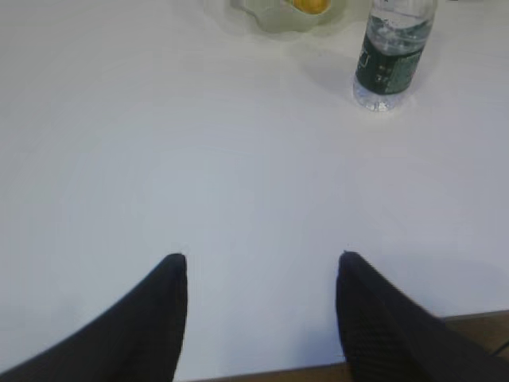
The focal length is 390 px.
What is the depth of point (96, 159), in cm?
40.6
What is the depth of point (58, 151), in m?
0.413
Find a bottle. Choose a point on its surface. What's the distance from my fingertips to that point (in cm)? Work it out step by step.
Where the fingertips would meet: pixel (261, 281), depth ≈ 12.0 cm
Bottle: pixel (398, 29), depth ≈ 34.8 cm
Ahead = object depth − fingertip depth = 34.8 − 12.0 = 22.8 cm
Right of the fingertips ≈ 12.5 cm
Down from the fingertips ≈ -16.2 cm
Straight-line distance = √(ahead² + right² + down²) = √(22.8² + 12.5² + (-16.2)²) = 30.6 cm
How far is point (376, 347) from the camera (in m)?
0.086
